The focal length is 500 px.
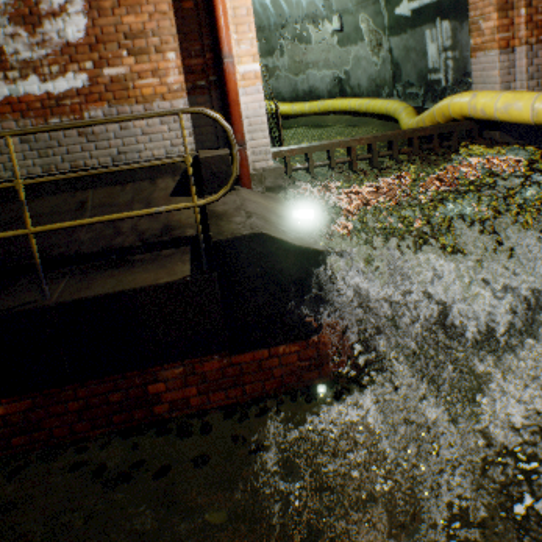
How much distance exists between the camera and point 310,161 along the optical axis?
6.49 m

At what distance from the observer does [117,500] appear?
4743 mm

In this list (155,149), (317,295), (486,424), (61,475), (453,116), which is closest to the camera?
(317,295)

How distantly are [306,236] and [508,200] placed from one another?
2619 millimetres

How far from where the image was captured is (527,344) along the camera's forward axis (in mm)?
5153

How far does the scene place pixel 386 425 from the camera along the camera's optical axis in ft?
16.2

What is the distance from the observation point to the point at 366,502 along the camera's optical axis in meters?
5.21

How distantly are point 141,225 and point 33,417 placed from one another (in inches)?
75.3

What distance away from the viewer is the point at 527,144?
251 inches

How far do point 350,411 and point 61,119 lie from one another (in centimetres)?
440

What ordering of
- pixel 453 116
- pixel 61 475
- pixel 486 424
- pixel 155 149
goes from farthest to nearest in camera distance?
pixel 453 116 > pixel 155 149 > pixel 486 424 > pixel 61 475

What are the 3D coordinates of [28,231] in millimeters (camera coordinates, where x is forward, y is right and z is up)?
(3862, -1830, 330)

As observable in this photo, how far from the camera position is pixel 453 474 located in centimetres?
554

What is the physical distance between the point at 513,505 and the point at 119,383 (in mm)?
4383

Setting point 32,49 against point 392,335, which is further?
point 32,49

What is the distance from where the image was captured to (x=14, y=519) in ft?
15.2

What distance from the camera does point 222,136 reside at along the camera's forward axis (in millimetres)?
5845

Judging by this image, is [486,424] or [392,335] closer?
[392,335]

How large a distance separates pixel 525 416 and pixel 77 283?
15.1 ft

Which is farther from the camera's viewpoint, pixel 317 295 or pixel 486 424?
pixel 486 424

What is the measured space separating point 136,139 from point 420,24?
6641mm

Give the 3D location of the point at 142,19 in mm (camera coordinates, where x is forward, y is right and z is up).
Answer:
(5331, -1467, 2885)

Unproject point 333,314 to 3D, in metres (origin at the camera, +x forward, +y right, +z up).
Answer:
(4.36, 0.54, -0.33)
